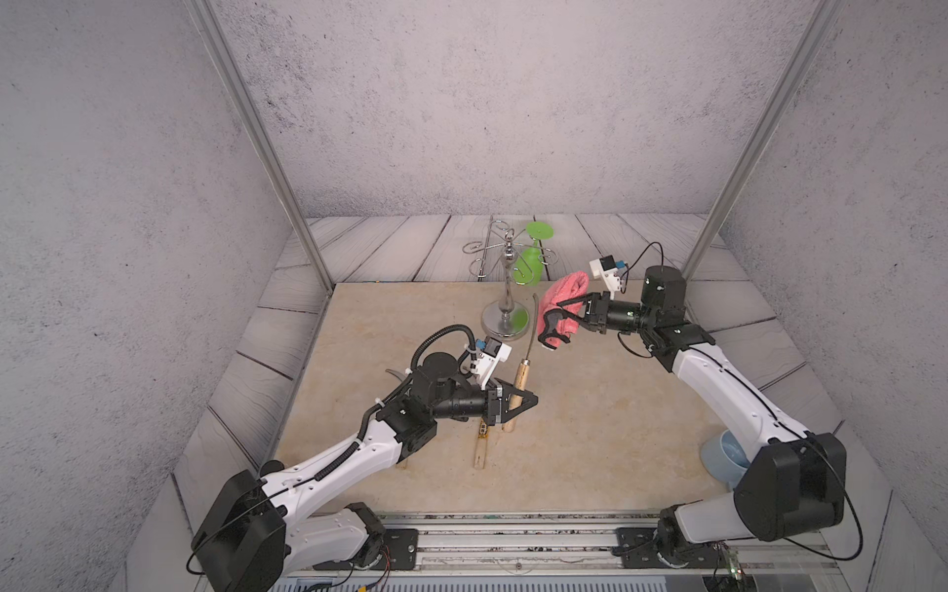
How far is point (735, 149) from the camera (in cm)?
93.7
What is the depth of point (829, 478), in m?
0.424
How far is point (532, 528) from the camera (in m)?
0.780
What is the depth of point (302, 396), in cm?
98.0
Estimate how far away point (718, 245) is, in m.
1.084
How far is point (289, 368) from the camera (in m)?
1.039
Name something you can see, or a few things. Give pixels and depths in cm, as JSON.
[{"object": "aluminium mounting rail base", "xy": [450, 552], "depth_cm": 75.6}, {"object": "green plastic goblet", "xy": [531, 259], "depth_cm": 100.7}, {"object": "chrome glass holder stand", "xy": [506, 317], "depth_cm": 111.4}]
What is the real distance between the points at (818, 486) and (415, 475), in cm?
70.6
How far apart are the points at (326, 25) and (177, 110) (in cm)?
32.3
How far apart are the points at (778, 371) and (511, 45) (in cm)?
94.3
